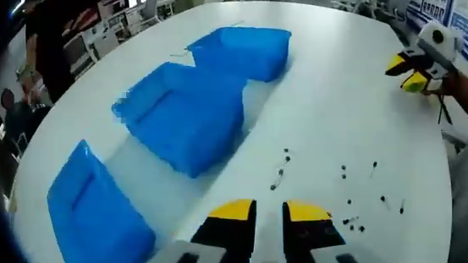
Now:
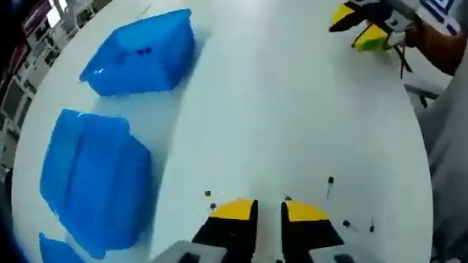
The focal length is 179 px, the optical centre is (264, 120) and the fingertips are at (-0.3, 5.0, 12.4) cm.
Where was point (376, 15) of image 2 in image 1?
[421, 65]
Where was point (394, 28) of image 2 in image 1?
[434, 76]
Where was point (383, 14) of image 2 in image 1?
[426, 64]
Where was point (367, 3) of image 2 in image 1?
[415, 55]
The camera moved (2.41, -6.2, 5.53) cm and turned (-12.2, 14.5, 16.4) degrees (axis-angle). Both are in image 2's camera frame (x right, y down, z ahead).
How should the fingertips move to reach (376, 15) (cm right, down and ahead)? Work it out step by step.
Match in image 1: (421, 65)
Lens distortion: too large to triangulate
Depth ~ 17.2 cm
Right of the camera ~ 15.0 cm
Down from the camera ~ -14.1 cm
Offset = (right, down, depth) - fingertips = (15.0, -14.1, 17.2) - (-0.3, 5.0, 12.4) = (15.3, -19.1, 4.8) cm
Would the fingertips close on that exact spot? no
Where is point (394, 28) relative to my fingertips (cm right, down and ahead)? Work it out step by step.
Match in image 1: (434, 76)
Lens distortion: too large to triangulate
Depth ~ 15.0 cm
Right of the camera ~ 15.8 cm
Down from the camera ~ -11.2 cm
Offset = (right, down, depth) - fingertips = (15.8, -11.2, 15.0) - (-0.3, 5.0, 12.4) = (16.1, -16.2, 2.6) cm
Would the fingertips close on that exact spot? no
